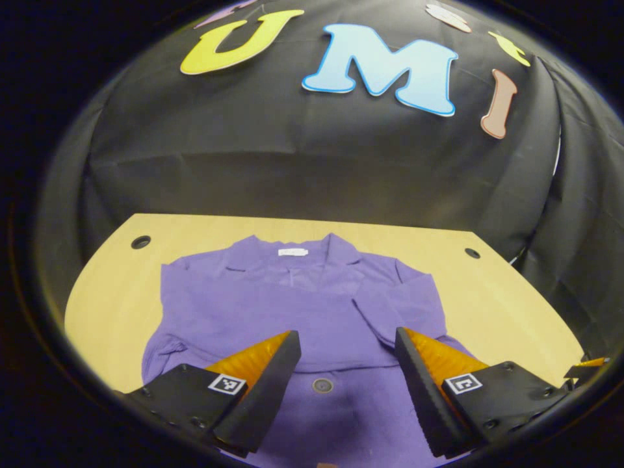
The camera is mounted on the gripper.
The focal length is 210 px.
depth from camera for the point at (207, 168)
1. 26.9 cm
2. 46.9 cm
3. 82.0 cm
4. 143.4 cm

2

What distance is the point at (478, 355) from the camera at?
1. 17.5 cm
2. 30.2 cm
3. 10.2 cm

1

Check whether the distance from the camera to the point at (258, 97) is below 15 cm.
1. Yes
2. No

2

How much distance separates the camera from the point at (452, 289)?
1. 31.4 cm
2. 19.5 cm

1

